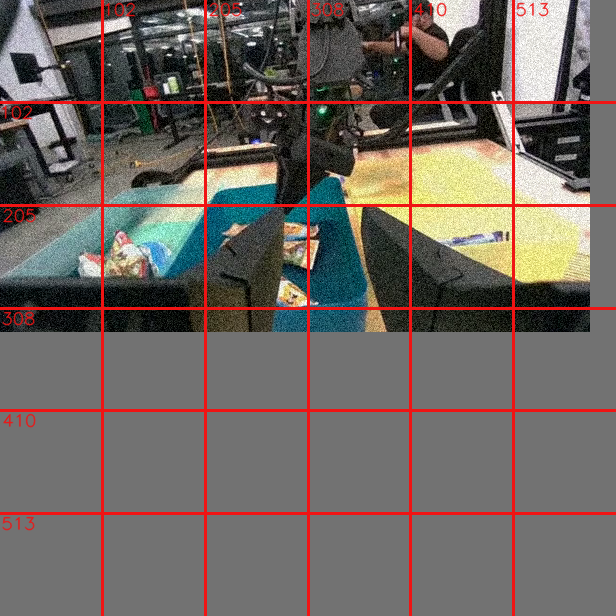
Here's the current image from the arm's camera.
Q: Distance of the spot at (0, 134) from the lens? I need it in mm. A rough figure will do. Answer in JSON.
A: {"answer_mm": 2805}
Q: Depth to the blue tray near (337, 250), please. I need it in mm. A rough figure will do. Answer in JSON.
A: {"answer_mm": 396}
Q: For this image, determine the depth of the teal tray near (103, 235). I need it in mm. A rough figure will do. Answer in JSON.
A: {"answer_mm": 471}
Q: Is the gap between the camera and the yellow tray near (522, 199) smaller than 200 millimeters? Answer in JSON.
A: {"answer": false}
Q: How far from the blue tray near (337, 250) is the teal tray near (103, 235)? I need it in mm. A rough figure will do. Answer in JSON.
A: {"answer_mm": 359}
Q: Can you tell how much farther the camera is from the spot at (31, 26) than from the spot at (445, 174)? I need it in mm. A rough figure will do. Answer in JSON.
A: {"answer_mm": 3494}
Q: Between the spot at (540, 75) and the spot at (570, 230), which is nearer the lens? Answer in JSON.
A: {"answer": "spot at (570, 230)"}
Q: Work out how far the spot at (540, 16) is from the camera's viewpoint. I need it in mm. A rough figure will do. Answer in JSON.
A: {"answer_mm": 2677}
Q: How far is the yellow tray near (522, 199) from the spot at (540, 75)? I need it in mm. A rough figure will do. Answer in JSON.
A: {"answer_mm": 3312}
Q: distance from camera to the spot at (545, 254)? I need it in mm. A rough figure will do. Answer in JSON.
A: {"answer_mm": 276}
